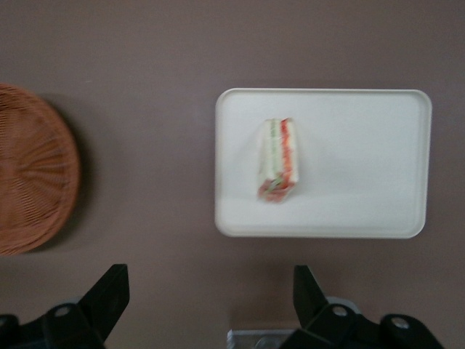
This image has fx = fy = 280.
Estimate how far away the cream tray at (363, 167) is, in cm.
50.4
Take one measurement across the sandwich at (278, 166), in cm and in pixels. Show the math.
Real size ≈ 14.7 cm
Edges: (277, 202), (281, 119)
Size in pixels = √((281 − 277)² + (202 − 119)²) = 83 px
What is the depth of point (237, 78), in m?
0.506
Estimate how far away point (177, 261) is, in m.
0.531
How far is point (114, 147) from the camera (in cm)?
52.0
